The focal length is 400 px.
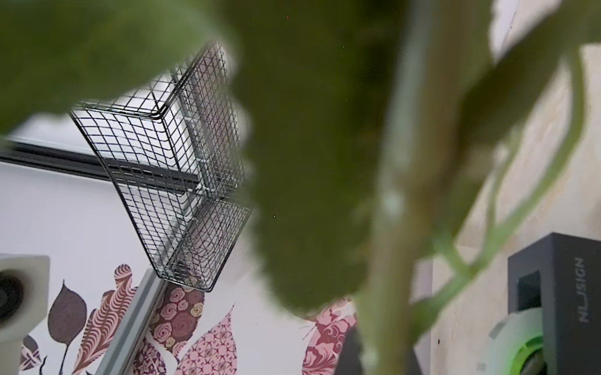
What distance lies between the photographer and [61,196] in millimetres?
840

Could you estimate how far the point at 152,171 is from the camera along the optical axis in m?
0.79

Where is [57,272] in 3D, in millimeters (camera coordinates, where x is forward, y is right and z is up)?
(764, -379, -119)

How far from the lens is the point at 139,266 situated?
761 millimetres

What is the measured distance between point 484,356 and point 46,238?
80.6 centimetres

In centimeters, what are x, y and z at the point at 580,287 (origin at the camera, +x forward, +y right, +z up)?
(12.8, 9.6, -3.3)

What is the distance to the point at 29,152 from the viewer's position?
0.86 meters

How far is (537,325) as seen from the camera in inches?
5.46

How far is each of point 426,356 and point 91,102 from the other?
2.198 ft

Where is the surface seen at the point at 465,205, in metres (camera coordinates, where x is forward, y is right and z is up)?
(0.058, 0.025, -0.003)

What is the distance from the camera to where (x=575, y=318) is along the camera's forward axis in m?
0.12

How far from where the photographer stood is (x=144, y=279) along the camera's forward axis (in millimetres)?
718

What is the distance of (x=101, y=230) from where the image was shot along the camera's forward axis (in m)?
0.80

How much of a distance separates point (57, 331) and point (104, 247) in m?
0.13

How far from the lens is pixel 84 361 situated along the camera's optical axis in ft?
2.27

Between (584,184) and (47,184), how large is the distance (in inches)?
35.13

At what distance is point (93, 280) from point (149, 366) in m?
0.17
